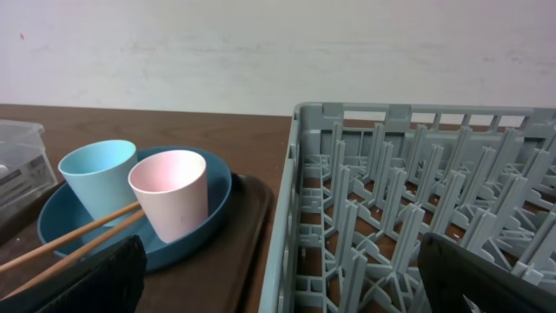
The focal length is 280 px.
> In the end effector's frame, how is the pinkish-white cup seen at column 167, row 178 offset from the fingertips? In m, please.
The hand-frame displacement from the fingertips to the pinkish-white cup seen at column 167, row 178 is 0.122 meters to the left, 0.083 meters down and 0.203 meters forward.
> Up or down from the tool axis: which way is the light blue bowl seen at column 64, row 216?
In the gripper's frame, the vertical direction toward the light blue bowl seen at column 64, row 216 is down.
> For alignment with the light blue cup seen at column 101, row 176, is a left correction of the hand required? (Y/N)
Y
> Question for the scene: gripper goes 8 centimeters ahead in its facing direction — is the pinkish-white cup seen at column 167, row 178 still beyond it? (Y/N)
Y
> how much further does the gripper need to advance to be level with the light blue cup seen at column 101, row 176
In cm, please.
Close to 17.4 centimeters.
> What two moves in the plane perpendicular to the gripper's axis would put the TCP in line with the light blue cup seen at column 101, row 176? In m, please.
The sideways and vertical offset from the gripper's axis to the light blue cup seen at column 101, row 176 is 0.176 meters to the left and 0.065 meters down.
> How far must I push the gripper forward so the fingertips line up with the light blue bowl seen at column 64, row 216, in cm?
Roughly 18.2 centimeters ahead of the tips.
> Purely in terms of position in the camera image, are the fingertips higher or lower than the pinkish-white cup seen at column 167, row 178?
In the camera image, the fingertips appear lower than the pinkish-white cup seen at column 167, row 178.
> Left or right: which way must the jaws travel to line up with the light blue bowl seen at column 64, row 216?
It's left for the light blue bowl seen at column 64, row 216.
